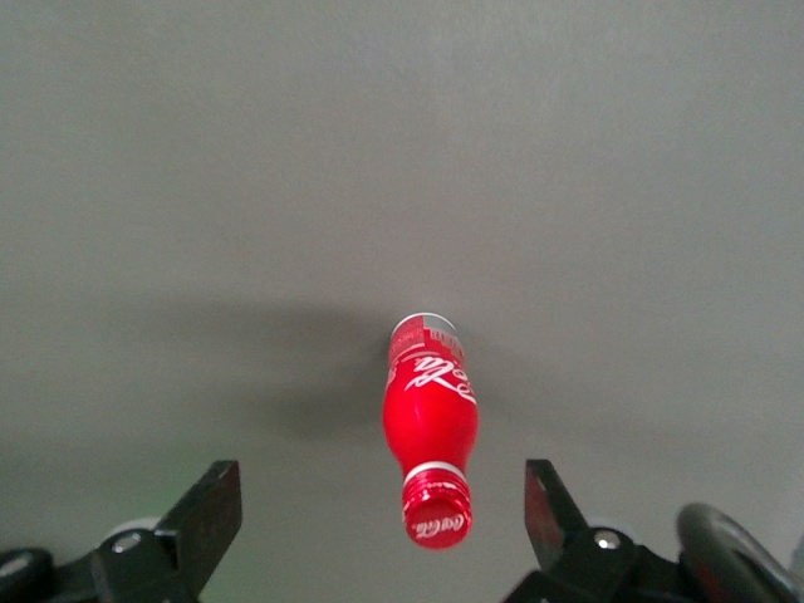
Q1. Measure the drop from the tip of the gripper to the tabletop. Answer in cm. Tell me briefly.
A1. I'd estimate 20.5 cm.

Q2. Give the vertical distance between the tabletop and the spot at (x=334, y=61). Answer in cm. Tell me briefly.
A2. Its height is 0.0 cm.

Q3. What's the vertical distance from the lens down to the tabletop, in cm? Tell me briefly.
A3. It's 33.9 cm up.

